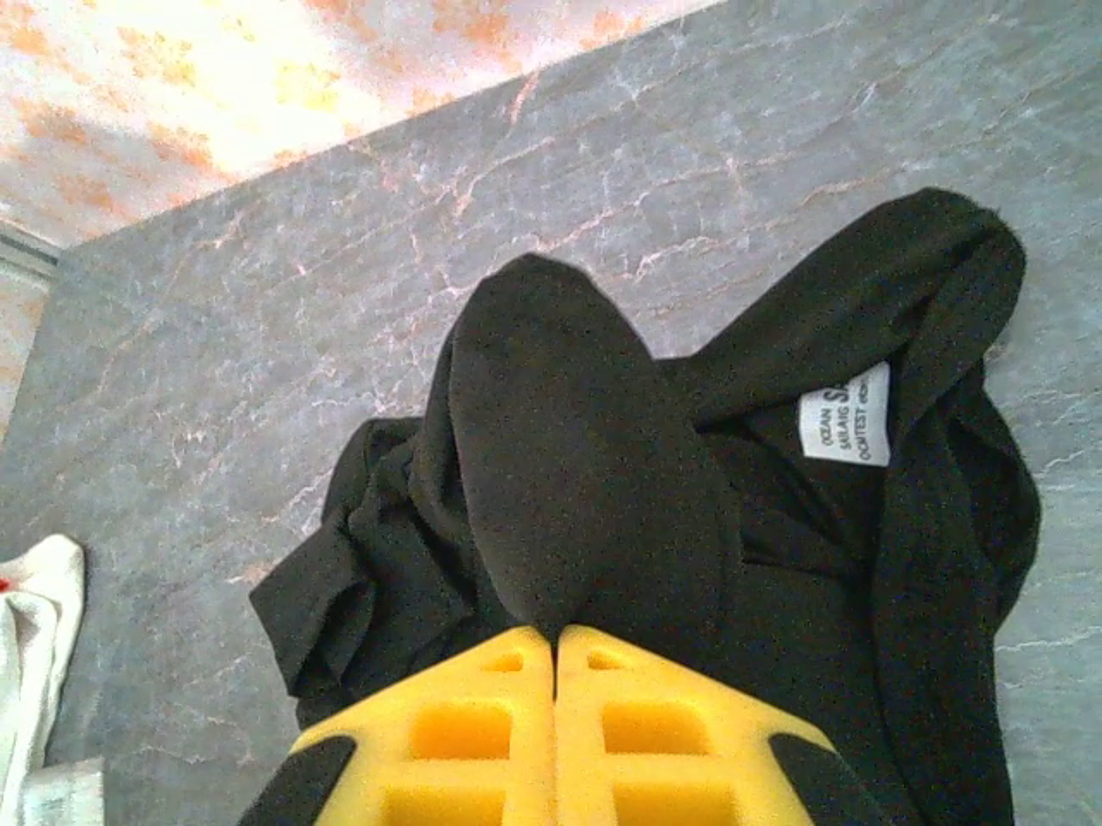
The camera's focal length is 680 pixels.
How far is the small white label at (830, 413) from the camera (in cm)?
23.7
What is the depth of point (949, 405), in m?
0.23
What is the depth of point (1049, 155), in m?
0.26
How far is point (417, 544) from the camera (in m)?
0.29
